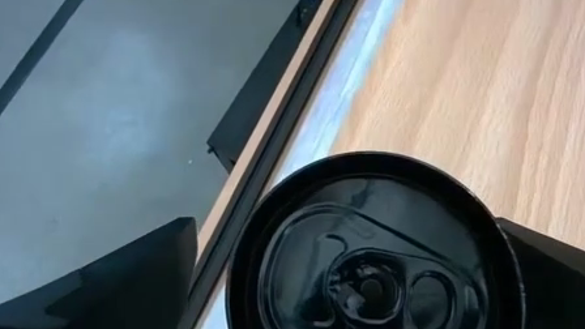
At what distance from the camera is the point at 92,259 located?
1.233 m

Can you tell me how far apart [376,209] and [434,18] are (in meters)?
0.238

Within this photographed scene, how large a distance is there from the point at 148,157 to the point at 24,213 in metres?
0.419

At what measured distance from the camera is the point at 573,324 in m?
0.074

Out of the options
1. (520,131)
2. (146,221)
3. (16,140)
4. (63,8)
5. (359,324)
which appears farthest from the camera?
(63,8)

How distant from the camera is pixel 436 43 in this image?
0.274 m

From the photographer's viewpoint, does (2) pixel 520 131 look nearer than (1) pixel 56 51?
Yes

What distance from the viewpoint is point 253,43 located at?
1499 millimetres

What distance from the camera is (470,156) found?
244 mm

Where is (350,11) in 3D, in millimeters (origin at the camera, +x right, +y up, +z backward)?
(63, 167, -456)

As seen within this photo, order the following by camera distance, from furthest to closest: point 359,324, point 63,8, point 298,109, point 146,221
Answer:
point 63,8, point 146,221, point 298,109, point 359,324

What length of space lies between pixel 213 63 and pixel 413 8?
1274 mm

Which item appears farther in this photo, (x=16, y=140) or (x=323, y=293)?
(x=16, y=140)

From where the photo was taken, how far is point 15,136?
143.5 cm

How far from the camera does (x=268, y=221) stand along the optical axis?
82mm

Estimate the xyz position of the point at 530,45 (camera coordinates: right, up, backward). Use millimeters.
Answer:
(153, 77, -267)

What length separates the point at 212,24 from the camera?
60.97 inches

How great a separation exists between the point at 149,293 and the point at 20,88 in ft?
5.722

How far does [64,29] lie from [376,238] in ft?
6.000

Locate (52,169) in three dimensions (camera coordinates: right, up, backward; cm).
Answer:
(-77.8, -1.5, -137.3)

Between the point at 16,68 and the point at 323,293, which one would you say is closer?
the point at 323,293

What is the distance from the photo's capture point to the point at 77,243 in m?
1.260

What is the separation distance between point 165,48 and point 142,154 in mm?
418
